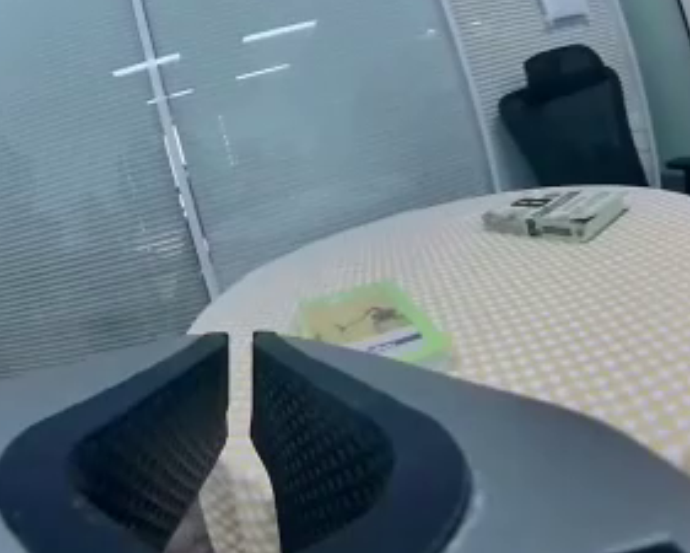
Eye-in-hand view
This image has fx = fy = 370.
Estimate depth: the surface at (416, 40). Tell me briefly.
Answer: The distance between the lens and the surface at (416, 40) is 1180 millimeters.
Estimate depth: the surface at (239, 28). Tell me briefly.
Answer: The distance between the lens and the surface at (239, 28) is 980 millimeters.
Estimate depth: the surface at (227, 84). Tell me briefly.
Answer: The distance between the lens and the surface at (227, 84) is 1023 millimeters.
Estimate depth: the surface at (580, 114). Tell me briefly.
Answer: The distance between the lens and the surface at (580, 114) is 1269 millimeters.
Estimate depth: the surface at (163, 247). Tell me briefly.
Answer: The distance between the lens and the surface at (163, 247) is 1108 millimeters.
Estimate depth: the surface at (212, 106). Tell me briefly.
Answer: The distance between the lens and the surface at (212, 106) is 1029 millimeters.
